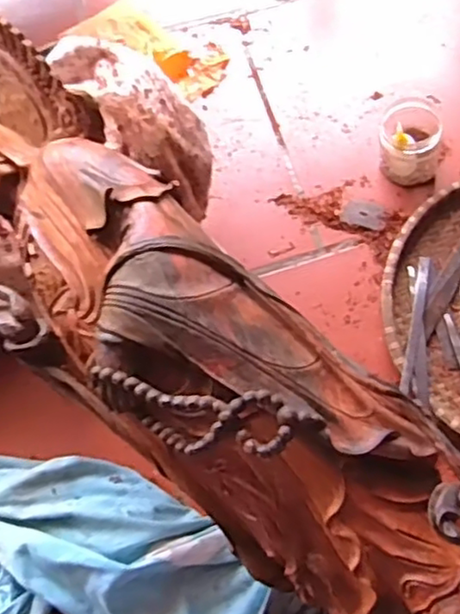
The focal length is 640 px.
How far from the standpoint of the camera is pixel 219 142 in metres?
0.835

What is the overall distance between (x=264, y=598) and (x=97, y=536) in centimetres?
16.5

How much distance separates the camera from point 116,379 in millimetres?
445

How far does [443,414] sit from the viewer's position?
0.623 metres

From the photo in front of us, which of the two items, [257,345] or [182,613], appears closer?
[257,345]

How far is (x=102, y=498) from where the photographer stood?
653 mm

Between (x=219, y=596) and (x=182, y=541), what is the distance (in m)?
0.061

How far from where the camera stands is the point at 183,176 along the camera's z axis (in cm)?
67.3

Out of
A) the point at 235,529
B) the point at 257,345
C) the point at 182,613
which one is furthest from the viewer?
the point at 182,613

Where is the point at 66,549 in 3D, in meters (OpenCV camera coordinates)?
(-0.141, 0.219, 0.617)

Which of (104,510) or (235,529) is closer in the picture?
(235,529)

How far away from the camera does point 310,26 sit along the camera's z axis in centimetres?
89.3

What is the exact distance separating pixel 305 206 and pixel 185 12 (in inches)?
15.17

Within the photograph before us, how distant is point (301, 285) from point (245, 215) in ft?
0.391

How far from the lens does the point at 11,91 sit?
0.595 metres

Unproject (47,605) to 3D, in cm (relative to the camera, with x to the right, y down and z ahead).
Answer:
(-16.0, 27.3, 63.1)

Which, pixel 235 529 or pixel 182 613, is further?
pixel 182 613

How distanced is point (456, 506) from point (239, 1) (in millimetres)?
807

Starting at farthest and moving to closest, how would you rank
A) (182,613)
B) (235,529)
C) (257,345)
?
(182,613), (235,529), (257,345)

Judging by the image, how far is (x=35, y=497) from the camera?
65.9 centimetres

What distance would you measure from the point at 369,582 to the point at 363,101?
61.4cm

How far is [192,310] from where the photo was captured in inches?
17.43

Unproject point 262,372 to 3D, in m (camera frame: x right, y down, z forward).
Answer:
(0.024, 0.043, 0.431)
